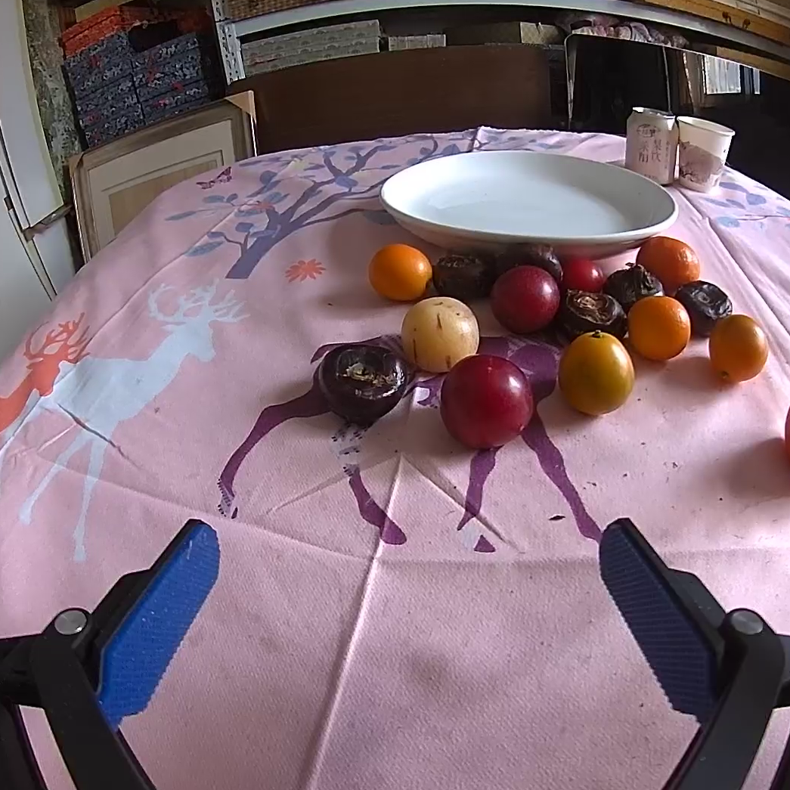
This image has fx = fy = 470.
Scanning upward from the bottom edge of the image, which of the paper cup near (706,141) or the glossy red fruit near (487,404) do you hit last?
(a) the paper cup (b) the glossy red fruit
(a)
Would the glossy red fruit near (487,404) lead if the paper cup and the glossy red fruit near (487,404) got reeled in toward the camera together?
(a) yes (b) no
(a)
If the glossy red fruit near (487,404) were nudged slightly to the right from the camera's view, would the glossy red fruit near (487,404) and the paper cup end up closer together or further apart?
(a) further apart (b) closer together
(b)
If one person said the paper cup is left of the glossy red fruit near (487,404) and another said the glossy red fruit near (487,404) is left of the paper cup, which claim would be right, the first claim or the second claim?
(a) the second claim (b) the first claim
(a)
Suppose a depth-based mist overlay is applied to the picture. Which of the paper cup or the glossy red fruit near (487,404) would be hidden less by the mist?
(a) the glossy red fruit (b) the paper cup
(a)
